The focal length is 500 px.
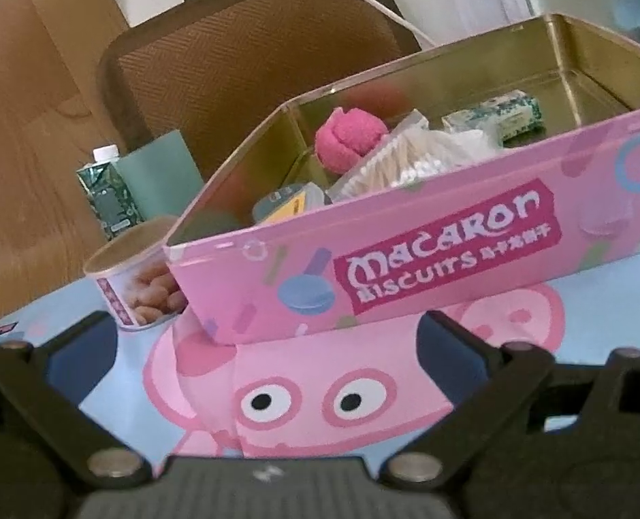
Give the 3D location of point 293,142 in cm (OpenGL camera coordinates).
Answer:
(-2.6, 11.9, -50.9)

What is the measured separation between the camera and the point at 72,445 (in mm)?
60

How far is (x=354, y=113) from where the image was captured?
42.6 cm

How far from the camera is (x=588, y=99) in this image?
0.366 metres

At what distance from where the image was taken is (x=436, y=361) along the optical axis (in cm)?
11.8

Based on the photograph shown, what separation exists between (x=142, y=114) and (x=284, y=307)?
382 millimetres

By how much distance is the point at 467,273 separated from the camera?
0.767 feet

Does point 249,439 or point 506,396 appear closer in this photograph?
point 506,396

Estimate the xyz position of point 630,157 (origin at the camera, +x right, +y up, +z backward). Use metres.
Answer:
(0.137, 0.039, -0.188)

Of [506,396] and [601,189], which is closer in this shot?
[506,396]

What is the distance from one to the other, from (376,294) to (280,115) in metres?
0.293

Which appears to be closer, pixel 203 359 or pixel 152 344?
pixel 203 359

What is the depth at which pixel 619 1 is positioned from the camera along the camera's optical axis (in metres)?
0.417

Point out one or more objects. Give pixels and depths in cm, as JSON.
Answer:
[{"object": "small green packet", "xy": [499, 114], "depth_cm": 36.4}, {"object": "green drink carton", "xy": [107, 196], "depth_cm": 51.2}, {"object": "peanut can", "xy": [138, 281], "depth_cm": 34.0}, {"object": "rolled pink cloth", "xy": [349, 139], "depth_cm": 41.8}]

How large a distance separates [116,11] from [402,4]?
36.4cm

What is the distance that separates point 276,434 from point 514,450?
6.64 inches

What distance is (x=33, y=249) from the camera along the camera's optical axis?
57.6 cm

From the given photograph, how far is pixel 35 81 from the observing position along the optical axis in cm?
50.3
